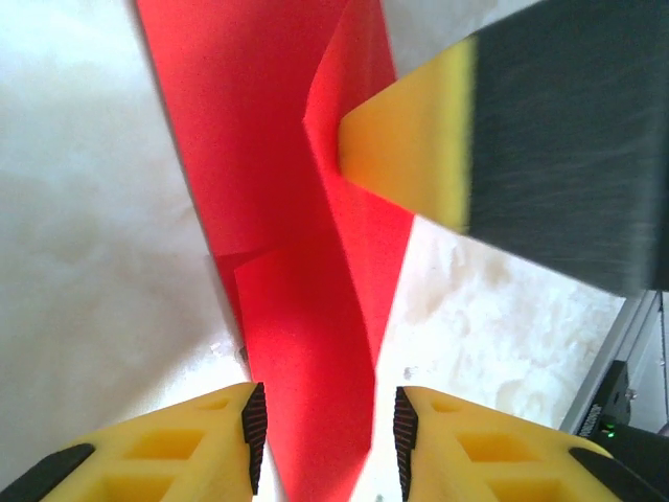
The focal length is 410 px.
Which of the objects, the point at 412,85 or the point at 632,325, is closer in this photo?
the point at 412,85

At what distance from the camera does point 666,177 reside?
70 millimetres

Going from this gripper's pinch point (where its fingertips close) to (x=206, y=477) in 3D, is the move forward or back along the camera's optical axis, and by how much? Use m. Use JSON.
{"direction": "back", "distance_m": 0.037}

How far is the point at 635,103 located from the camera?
0.219 ft

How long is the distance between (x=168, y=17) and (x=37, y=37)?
0.098ft

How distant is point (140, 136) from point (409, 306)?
4.70 inches

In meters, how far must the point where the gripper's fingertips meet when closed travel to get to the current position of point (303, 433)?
0.04

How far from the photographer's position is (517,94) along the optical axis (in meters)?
0.07

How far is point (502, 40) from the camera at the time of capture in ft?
0.23

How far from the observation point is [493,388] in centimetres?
22.6

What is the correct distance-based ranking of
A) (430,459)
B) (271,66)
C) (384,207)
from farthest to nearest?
(384,207) → (271,66) → (430,459)

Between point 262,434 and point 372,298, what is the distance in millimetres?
73

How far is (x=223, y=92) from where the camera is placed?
11.0 cm

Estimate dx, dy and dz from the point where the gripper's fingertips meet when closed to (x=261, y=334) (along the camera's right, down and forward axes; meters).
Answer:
(-0.020, -0.011, 0.027)

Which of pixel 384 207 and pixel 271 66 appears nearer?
pixel 271 66

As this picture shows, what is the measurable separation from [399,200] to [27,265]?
7.9cm

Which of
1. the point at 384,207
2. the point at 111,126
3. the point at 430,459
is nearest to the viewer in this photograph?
the point at 430,459

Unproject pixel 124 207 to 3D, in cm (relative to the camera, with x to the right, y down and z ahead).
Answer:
(-4.8, -1.1, 9.7)

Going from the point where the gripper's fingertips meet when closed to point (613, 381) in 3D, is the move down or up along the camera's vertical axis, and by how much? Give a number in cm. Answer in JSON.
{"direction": "down", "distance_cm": 8.2}

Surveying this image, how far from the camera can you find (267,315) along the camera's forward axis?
0.12m

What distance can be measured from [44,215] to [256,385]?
0.06m

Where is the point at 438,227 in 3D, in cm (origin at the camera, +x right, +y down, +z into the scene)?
(5.0, -1.2, 18.4)

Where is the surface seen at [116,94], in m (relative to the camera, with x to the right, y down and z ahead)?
(-0.049, -0.037, 0.094)

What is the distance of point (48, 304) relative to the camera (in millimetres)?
87

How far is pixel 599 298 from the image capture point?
357mm

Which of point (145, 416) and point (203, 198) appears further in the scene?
point (203, 198)

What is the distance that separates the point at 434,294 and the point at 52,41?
0.517ft
